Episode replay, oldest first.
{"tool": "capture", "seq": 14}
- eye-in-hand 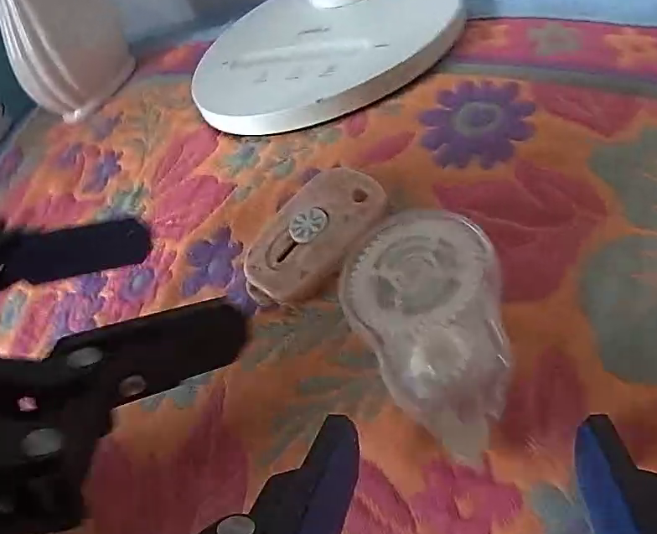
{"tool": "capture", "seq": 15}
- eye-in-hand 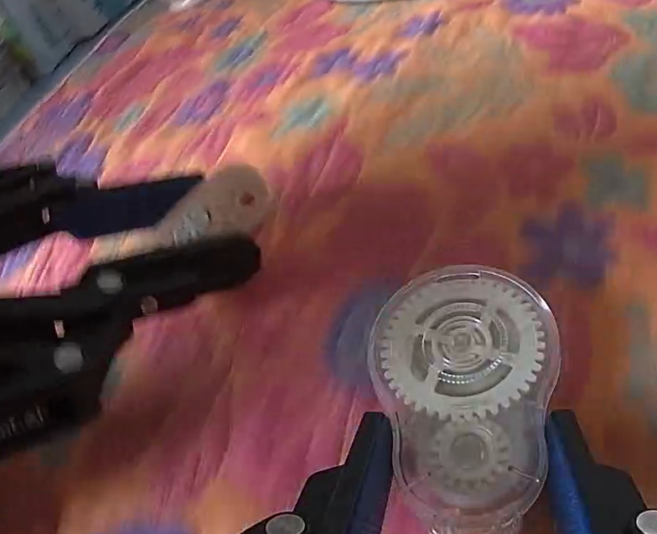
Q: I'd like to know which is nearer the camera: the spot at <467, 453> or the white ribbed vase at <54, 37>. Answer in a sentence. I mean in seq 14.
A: Between the spot at <467, 453> and the white ribbed vase at <54, 37>, the one closer to the camera is the spot at <467, 453>.
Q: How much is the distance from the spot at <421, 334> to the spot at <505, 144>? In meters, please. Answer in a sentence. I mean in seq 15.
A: The real-world distance between the spot at <421, 334> and the spot at <505, 144> is approximately 0.094m.
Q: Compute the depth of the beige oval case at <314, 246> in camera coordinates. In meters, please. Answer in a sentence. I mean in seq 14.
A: Looking through the camera, the beige oval case at <314, 246> is about 0.174m away.
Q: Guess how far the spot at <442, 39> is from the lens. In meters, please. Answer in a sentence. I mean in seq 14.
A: From the lens, the spot at <442, 39> is about 0.224m away.
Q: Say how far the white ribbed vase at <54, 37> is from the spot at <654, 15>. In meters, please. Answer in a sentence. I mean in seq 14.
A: The straight-line distance between the white ribbed vase at <54, 37> and the spot at <654, 15> is 0.380m.
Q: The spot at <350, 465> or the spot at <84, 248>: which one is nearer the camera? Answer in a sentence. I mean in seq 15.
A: For the spot at <350, 465> versus the spot at <84, 248>, closer to the camera is the spot at <350, 465>.
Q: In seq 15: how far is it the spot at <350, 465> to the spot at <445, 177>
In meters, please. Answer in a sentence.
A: A string stretched from the spot at <350, 465> to the spot at <445, 177> would measure 0.117m.
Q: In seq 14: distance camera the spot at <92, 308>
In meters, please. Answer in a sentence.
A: The z-distance from the camera to the spot at <92, 308> is 0.221m.
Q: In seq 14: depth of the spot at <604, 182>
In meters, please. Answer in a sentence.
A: From the lens, the spot at <604, 182> is about 0.158m away.
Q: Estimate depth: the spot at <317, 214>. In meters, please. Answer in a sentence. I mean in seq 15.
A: From the lens, the spot at <317, 214> is about 0.190m away.
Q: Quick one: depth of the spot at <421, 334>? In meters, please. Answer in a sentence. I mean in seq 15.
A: The spot at <421, 334> has a depth from the camera of 0.122m.
